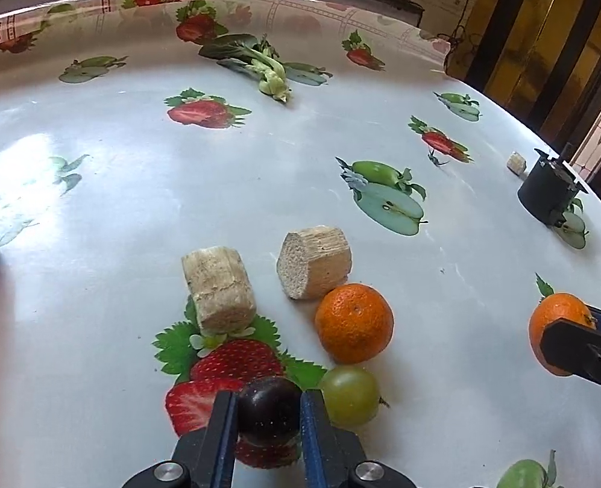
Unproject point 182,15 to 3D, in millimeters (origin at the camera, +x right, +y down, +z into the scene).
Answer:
(-159, -343, 450)

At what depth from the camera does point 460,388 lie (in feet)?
0.58

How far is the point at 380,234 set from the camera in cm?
24.8

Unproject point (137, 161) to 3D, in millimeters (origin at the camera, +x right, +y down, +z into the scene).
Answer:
(-115, -63, 245)

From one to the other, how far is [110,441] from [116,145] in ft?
0.71

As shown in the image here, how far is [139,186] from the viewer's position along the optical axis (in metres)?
0.23

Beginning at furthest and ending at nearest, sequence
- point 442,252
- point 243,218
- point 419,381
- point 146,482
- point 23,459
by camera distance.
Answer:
point 442,252 → point 243,218 → point 419,381 → point 23,459 → point 146,482

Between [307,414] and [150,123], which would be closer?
[307,414]

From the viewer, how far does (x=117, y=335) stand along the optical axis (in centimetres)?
15.2

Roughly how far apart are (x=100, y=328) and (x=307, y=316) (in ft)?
0.34

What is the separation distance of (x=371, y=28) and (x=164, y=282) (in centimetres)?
58.8

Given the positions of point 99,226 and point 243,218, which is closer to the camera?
point 99,226

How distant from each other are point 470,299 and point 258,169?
0.568ft

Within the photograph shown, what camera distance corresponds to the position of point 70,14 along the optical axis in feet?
1.09

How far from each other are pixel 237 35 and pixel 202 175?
0.31 meters

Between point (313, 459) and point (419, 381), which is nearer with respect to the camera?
point (313, 459)

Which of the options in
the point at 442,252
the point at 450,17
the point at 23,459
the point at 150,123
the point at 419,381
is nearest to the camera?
the point at 23,459

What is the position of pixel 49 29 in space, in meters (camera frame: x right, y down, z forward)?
(-0.330, -0.320, 0.366)

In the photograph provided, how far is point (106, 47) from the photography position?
1.357 ft

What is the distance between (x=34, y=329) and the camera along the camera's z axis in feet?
0.46

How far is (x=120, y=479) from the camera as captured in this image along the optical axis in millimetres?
108

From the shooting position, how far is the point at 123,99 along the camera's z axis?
1.029 feet

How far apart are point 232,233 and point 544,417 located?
0.23 m
